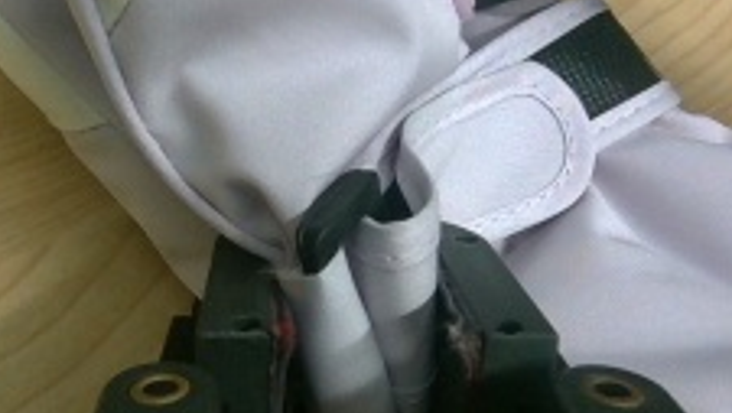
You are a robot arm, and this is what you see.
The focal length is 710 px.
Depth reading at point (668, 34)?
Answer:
Maybe 259 millimetres.
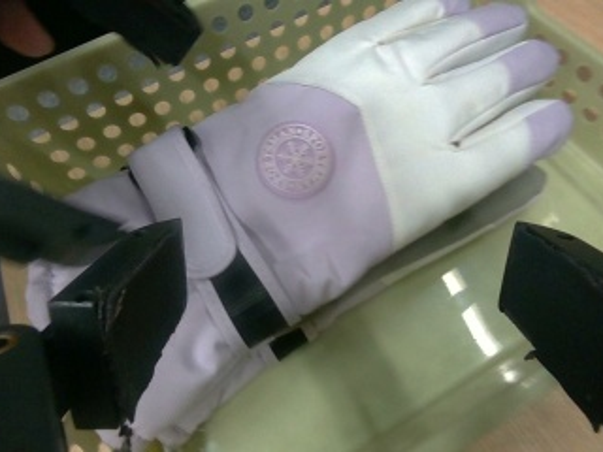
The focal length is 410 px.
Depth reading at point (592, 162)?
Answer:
Maybe 220 millimetres.
